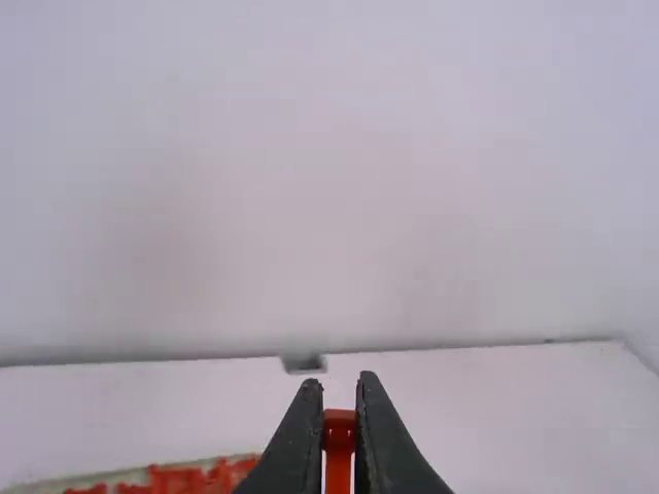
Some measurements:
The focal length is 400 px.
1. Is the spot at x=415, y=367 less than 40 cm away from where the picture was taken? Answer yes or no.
no
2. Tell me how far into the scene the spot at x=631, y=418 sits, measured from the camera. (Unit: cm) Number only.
72.7
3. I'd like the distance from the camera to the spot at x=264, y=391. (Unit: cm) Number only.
51.5
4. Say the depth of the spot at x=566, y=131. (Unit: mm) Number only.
504
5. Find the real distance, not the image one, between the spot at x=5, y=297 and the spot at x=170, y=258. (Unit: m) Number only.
0.162
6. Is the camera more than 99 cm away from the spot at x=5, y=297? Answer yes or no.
no
